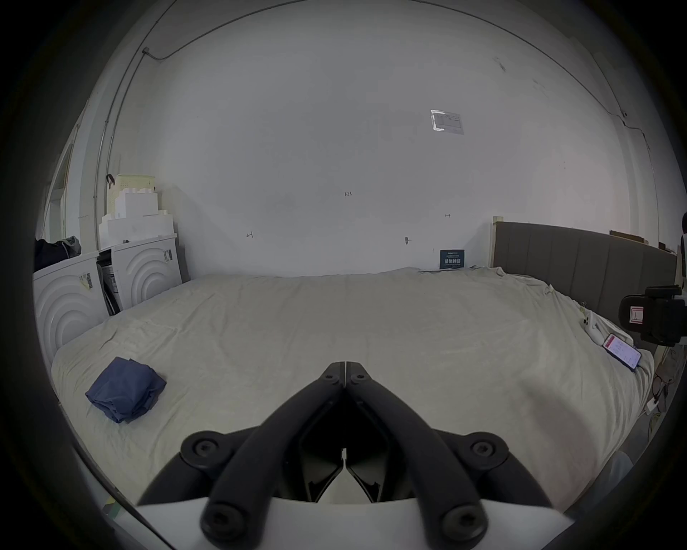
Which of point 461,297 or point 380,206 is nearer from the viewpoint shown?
point 461,297

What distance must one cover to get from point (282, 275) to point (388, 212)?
762mm

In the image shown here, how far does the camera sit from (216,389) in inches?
12.17

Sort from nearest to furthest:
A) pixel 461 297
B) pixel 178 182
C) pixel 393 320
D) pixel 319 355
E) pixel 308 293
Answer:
pixel 319 355, pixel 393 320, pixel 461 297, pixel 308 293, pixel 178 182

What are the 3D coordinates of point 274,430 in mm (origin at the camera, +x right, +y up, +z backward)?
(-24, -52, -53)

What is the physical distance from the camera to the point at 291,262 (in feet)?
4.048

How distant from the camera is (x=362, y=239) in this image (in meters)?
1.179

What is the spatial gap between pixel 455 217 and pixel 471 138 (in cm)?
57.7

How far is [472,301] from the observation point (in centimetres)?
62.9

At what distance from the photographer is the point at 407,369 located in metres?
0.372

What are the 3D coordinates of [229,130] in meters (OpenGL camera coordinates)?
(-0.796, 1.004, -1.017)

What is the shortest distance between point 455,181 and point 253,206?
1.275m

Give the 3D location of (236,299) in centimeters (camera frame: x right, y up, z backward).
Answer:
(-45.6, -10.3, -78.0)

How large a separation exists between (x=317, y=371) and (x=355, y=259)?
88.5 centimetres

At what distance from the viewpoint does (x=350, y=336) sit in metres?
0.505

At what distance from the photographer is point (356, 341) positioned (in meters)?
0.483

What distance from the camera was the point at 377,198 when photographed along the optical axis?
1.116 meters

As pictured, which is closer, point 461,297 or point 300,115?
point 461,297

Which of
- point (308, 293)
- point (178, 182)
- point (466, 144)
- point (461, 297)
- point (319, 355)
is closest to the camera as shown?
point (319, 355)

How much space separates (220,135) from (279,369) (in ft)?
5.033

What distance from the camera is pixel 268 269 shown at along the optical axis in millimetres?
1253

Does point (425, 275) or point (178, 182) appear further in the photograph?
point (178, 182)

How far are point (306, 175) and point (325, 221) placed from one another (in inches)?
11.88
